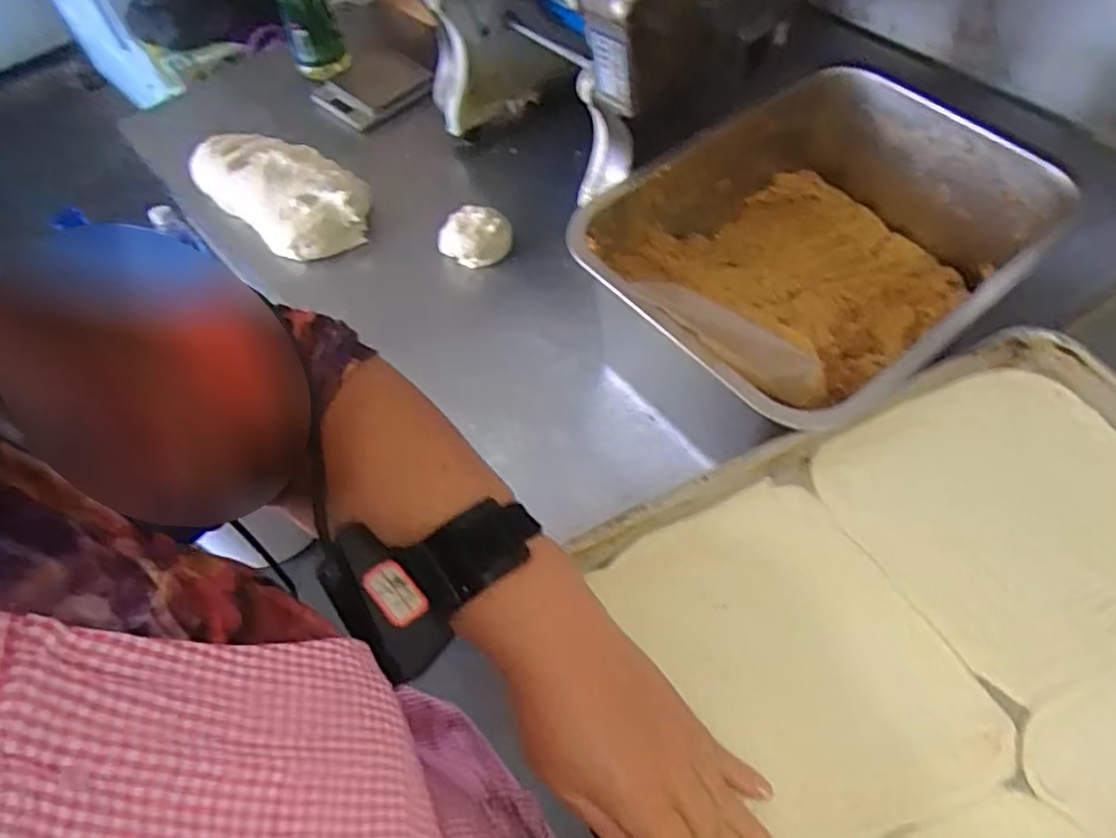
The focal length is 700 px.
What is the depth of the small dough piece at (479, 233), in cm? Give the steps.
Opposite edges: (437, 237), (513, 237)
Physical size ~ 7.8 cm
Apparent size = 513 - 437 = 76 px
Depth = focal length * physical size / apparent size = 700 * 7.8 / 76 = 71.8 cm
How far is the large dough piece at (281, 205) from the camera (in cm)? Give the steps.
Opposite edges: (201, 142), (362, 245)
Physical size ~ 20.5 cm
Apparent size = sqrt((362 - 201)**2 + (245 - 142)**2) = 191 px
Depth = focal length * physical size / apparent size = 700 * 20.5 / 191 = 75.1 cm
